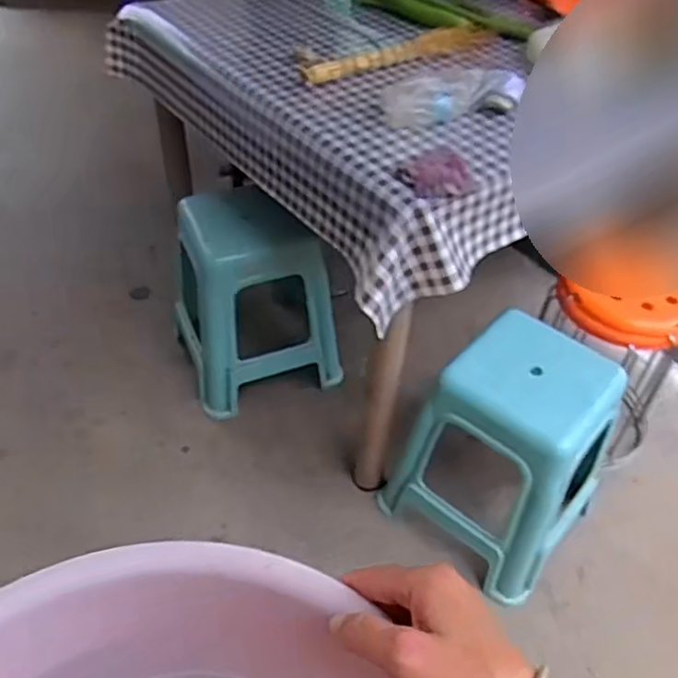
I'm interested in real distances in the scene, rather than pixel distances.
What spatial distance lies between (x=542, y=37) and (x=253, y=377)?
3.375 ft

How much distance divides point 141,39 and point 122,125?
20.44 inches

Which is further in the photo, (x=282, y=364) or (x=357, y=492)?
(x=282, y=364)

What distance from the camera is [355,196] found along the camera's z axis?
1091 millimetres

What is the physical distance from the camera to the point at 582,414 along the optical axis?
122.2 centimetres

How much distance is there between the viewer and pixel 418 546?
1455mm

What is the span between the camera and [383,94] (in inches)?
49.95

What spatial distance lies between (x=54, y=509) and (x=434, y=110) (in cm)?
115.1

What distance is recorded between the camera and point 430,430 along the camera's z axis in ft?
4.292

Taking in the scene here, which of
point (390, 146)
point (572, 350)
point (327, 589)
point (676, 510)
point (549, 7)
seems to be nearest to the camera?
point (327, 589)

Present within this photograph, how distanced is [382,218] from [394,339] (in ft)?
1.139

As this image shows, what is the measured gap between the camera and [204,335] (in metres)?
1.627

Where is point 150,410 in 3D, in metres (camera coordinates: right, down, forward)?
(-0.481, 0.182, 1.688)

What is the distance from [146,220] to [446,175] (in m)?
1.335

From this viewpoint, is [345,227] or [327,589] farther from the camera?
[345,227]

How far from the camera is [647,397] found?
1.811 metres

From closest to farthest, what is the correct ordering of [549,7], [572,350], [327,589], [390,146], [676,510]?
[327,589], [390,146], [572,350], [676,510], [549,7]

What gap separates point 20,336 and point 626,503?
167.0 cm

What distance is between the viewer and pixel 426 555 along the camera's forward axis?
1457mm

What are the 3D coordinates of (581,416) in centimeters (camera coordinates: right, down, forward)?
(44.8, 14.4, 122.0)

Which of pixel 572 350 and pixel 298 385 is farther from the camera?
pixel 298 385

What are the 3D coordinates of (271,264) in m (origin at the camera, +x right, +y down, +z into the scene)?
(-0.159, -0.174, 1.554)

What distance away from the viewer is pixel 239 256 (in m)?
1.502
